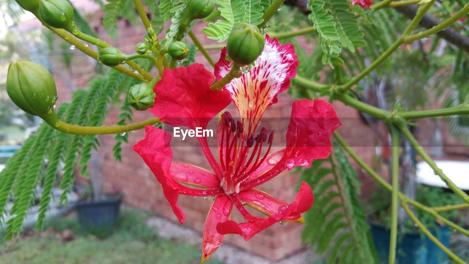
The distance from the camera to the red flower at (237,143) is 24.8 centimetres.
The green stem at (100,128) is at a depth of 20.4 centimetres.
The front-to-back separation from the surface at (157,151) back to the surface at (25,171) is 10.0 centimetres.
